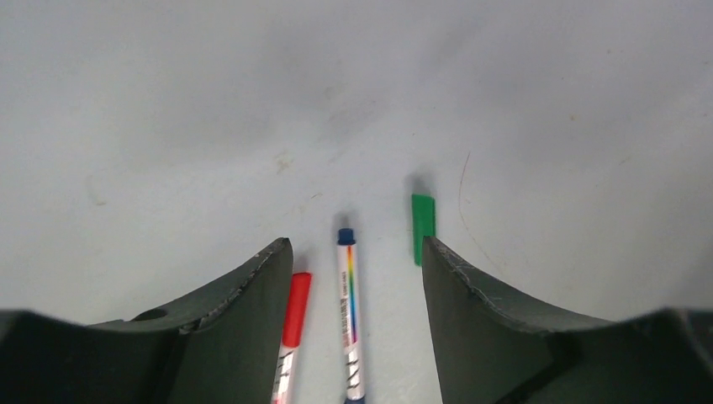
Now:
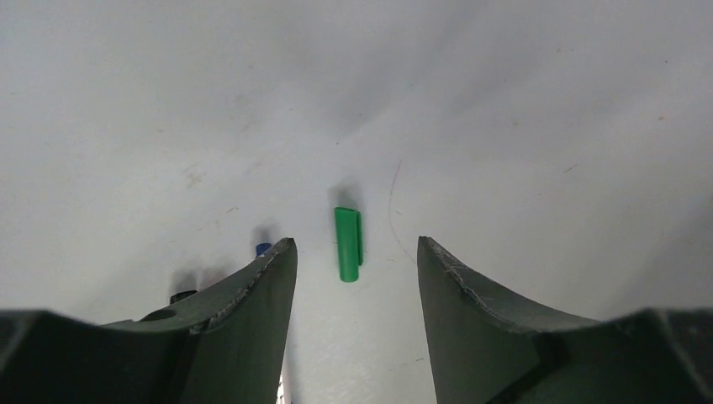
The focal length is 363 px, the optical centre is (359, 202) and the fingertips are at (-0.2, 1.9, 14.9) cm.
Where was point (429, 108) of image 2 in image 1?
[493, 103]
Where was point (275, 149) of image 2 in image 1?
[357, 138]
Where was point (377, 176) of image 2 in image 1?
[448, 166]
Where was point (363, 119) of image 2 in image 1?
[436, 111]
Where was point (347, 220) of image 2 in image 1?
[422, 207]
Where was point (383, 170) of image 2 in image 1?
[454, 160]
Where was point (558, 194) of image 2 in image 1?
[614, 186]
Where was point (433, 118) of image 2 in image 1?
[497, 112]
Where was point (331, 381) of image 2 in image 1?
[402, 373]
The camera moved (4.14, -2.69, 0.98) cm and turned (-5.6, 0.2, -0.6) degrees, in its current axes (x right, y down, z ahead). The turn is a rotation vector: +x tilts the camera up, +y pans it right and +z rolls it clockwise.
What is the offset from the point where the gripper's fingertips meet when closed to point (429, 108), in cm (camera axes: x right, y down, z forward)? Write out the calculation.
In image 1: (493, 103)
Lens distortion: small
Corrected for the turn = (493, 103) rotated by (5.6, -0.2, 0.6) degrees = (497, 65)
Disparity in x = 497 - 429 = 68 px
Pixels from centre = 497 - 359 = 138 px
Depth = (focal length × move right - pixels from centre × move ahead) / disparity = (363 × 4.14 - 138 × 0.98) / 68 = (1502.82 - 135.24) / 68 = 1367.58 / 68 = 20.1 cm
Right of the camera = (x - centre x) × depth / focal length = (429 - 359) × 20.1 / 363 = 3.9 cm
Down from the camera = (y - centre y) × depth / focal length = (108 - 202) × 20.1 / 363 = -5.2 cm
From the fingertips = (right, down, depth) - fingertips = (3.9, -5.2, 20.1) - (-0.2, 1.9, 14.9) = (4.1, -7.1, 5.2) cm
Between the fingers? no
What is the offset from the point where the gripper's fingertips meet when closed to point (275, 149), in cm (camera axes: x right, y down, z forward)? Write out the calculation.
In image 1: (357, 138)
Lens distortion: small
Corrected for the turn = (357, 138) rotated by (5.6, -0.2, 0.6) degrees = (357, 101)
Disparity in x = 357 - 275 = 82 px
Pixels from centre = 357 - 359 = -2 px
Depth = (focal length × move right - pixels from centre × move ahead) / disparity = (363 × 4.14 - (-2) × 0.98) / 82 = (1502.82 - (-1.96)) / 82 = 1504.78 / 82 = 18.4 cm
Right of the camera = (x - centre x) × depth / focal length = (275 - 359) × 18.4 / 363 = -4.3 cm
Down from the camera = (y - centre y) × depth / focal length = (149 - 202) × 18.4 / 363 = -2.7 cm
From the fingertips = (right, down, depth) - fingertips = (-4.3, -2.7, 18.4) - (-0.2, 1.9, 14.9) = (-4.1, -4.6, 3.5) cm
Between the fingers? no
